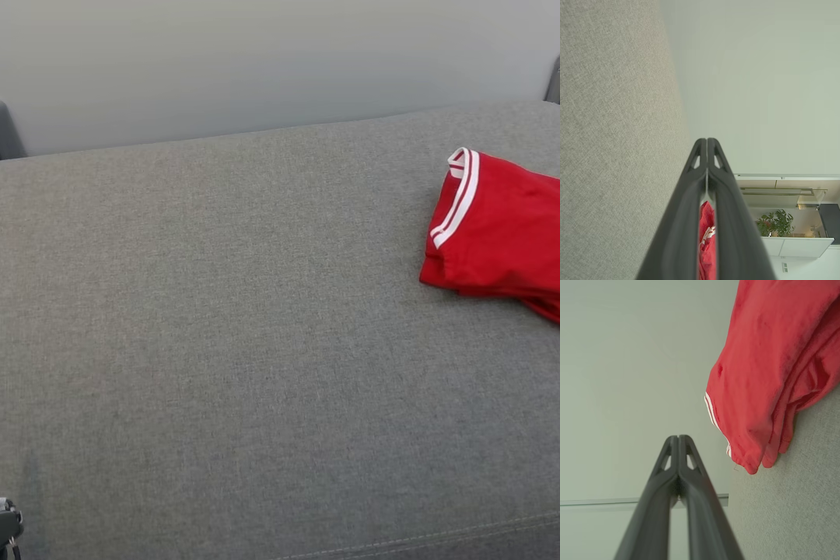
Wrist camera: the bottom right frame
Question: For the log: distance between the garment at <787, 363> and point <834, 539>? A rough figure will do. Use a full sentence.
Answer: Point <834, 539> lies at a distance from the garment at <787, 363> of about 6 inches.

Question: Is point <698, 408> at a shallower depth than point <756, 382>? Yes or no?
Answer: No

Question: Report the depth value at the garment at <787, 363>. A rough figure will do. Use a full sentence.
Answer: In this image, the depth of the garment at <787, 363> is roughly 6 inches.

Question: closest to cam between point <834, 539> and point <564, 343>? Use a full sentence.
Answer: Of point <564, 343> and point <834, 539>, the one nearer the lens is point <834, 539>.

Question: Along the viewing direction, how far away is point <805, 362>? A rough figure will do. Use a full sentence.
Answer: The z-distance from the camera to point <805, 362> is 6 inches.

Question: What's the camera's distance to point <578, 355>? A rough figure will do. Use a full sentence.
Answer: From where the picture was taken, point <578, 355> is about 25 inches away.

